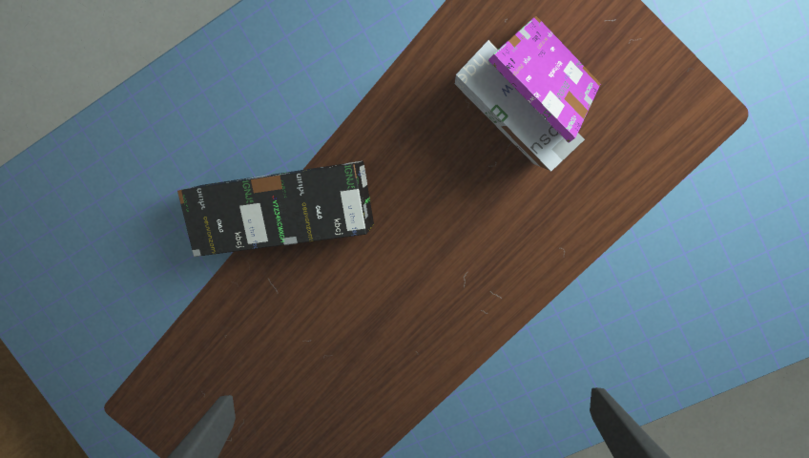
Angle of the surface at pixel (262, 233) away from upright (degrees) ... 90
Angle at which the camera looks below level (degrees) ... 77
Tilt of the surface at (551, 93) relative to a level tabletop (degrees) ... 57
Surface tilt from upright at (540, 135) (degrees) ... 90
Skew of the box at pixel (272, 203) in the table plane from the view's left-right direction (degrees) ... 9
